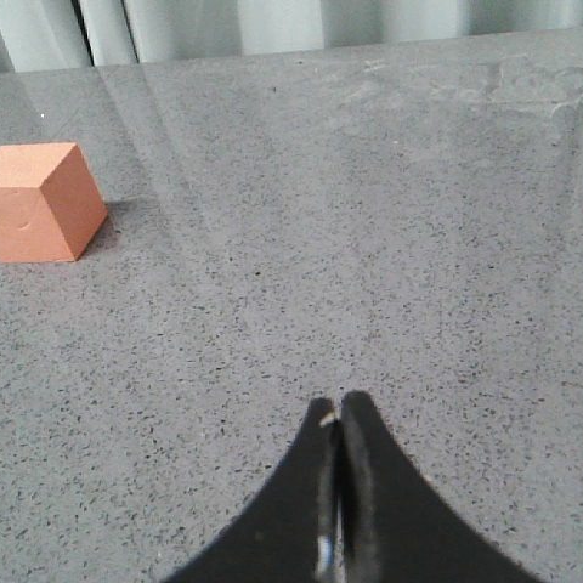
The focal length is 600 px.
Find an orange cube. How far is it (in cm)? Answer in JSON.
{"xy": [33, 199], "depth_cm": 38.8}
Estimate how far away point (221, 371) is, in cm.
32.7
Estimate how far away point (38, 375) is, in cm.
33.8
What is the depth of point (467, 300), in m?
0.352
